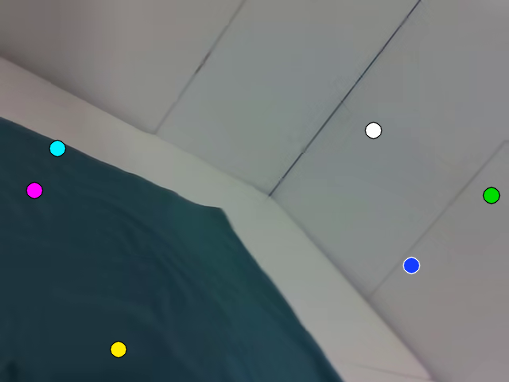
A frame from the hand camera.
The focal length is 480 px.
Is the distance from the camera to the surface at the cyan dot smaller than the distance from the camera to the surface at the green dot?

yes

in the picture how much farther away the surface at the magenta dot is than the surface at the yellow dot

4.9 in

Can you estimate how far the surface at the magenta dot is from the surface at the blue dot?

29.1 in

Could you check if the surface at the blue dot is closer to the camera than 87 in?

yes

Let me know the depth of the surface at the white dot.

44.7 in

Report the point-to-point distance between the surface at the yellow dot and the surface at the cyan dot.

13.4 in

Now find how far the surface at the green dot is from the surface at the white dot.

12.4 in

